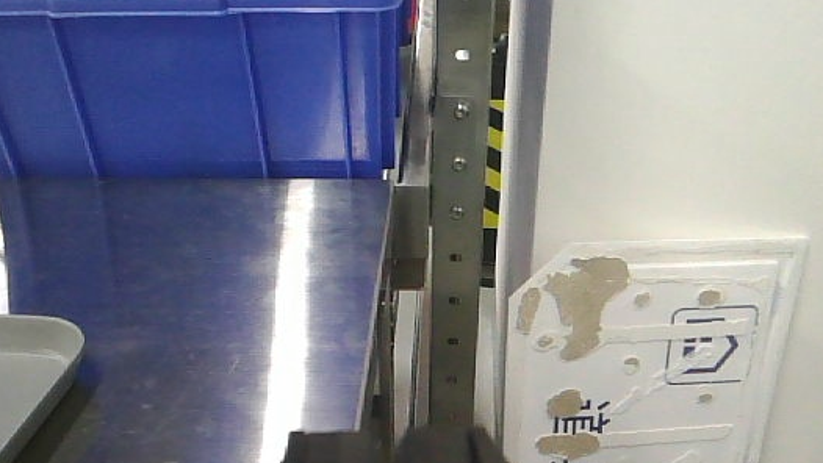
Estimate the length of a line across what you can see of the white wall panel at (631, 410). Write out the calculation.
Real size ≈ 31.3 cm
Endpoints: (507, 382), (760, 440)
Size in the image = √((760 - 507)² + (440 - 382)²) = 260 px
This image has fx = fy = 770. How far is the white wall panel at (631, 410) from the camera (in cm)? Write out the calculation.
Depth = focal length · real size / size in the image = 770 · 31.3 / 260 = 92.7 cm
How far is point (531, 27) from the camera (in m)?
0.75
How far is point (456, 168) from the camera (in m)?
0.70
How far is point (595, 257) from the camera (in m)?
0.82
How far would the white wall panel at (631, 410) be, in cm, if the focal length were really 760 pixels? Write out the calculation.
Depth = focal length · real size / size in the image = 760 · 31.3 / 260 = 91.5 cm
